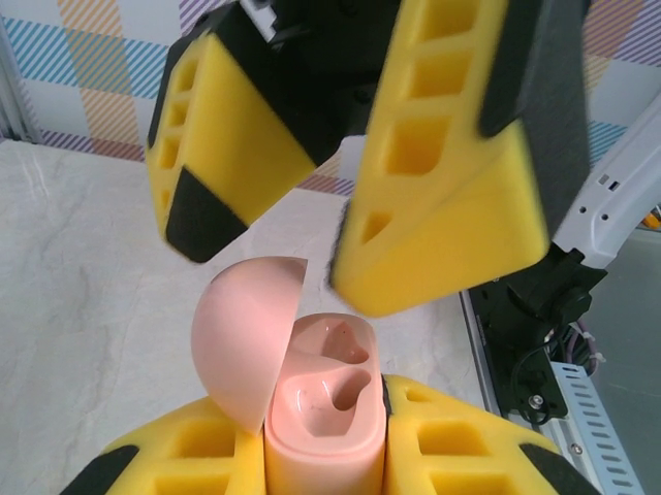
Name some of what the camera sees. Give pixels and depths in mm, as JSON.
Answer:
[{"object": "charging case", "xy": [322, 407], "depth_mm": 66}]

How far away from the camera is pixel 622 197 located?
0.333 meters

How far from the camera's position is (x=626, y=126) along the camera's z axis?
62.4 centimetres

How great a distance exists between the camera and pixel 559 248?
371 mm

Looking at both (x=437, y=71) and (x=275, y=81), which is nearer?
(x=437, y=71)

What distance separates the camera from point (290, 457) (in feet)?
0.192

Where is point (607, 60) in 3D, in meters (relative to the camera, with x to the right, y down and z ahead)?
(0.399, -0.266, 0.565)

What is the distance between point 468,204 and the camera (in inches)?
2.38

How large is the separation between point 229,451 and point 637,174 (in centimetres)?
38.6

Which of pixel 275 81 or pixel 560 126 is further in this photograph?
pixel 275 81

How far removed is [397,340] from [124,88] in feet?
1.894

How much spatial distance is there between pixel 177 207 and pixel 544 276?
364mm

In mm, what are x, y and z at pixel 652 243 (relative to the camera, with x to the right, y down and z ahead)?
(553, -8, 677)

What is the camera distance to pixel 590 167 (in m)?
0.087

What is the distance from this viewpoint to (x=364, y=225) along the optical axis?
69 millimetres

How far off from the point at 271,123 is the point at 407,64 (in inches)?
2.83

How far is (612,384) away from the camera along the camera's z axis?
0.450 m

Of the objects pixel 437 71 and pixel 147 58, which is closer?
pixel 437 71
